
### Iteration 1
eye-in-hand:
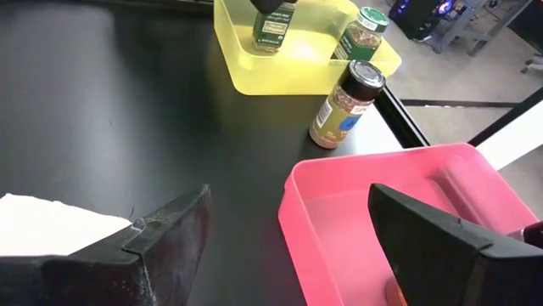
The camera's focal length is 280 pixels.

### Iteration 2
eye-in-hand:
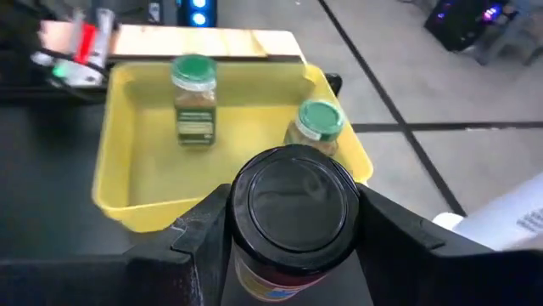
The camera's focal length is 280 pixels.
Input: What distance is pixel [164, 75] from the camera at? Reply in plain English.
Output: Maybe 0.325 m.
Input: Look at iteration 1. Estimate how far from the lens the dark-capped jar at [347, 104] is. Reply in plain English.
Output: Close to 0.294 m.
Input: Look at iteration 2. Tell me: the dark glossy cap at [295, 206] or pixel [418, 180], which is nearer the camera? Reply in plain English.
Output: the dark glossy cap at [295, 206]
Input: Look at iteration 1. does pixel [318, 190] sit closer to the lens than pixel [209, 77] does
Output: Yes
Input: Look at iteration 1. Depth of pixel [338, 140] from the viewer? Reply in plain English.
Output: The camera is 0.337 m from pixel [338, 140].
